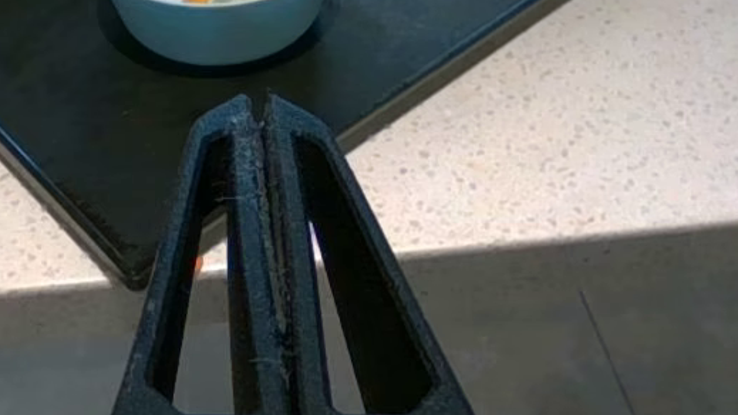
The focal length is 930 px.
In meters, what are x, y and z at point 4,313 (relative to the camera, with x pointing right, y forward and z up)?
(-0.146, 0.356, -0.043)

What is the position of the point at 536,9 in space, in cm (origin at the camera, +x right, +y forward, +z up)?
(8.1, 48.5, 9.9)

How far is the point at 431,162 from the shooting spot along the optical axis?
423 mm

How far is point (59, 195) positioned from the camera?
36.1 centimetres

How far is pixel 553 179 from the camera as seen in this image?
16.78 inches

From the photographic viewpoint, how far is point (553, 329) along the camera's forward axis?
137.7 cm

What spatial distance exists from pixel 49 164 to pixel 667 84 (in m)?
0.293

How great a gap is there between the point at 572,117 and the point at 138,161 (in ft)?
0.658

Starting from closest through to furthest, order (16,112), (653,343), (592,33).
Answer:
(16,112)
(592,33)
(653,343)

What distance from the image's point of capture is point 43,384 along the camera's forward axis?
1227 mm

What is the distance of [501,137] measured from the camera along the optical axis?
440mm

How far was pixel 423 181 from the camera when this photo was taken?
0.415 m

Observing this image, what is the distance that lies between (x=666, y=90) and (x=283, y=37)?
18.2 centimetres

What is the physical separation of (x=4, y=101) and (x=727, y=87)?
340 millimetres

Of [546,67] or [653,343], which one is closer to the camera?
[546,67]

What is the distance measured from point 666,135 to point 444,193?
0.361 ft

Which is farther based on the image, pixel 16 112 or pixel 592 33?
pixel 592 33

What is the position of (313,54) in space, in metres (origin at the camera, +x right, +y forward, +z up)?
(-0.028, 0.455, 0.075)

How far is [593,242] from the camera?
0.408 m

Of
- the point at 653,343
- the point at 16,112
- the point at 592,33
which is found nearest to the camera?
the point at 16,112

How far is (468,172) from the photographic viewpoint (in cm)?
42.3

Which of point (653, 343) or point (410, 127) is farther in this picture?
point (653, 343)

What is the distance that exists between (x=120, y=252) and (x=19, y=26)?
0.547 ft
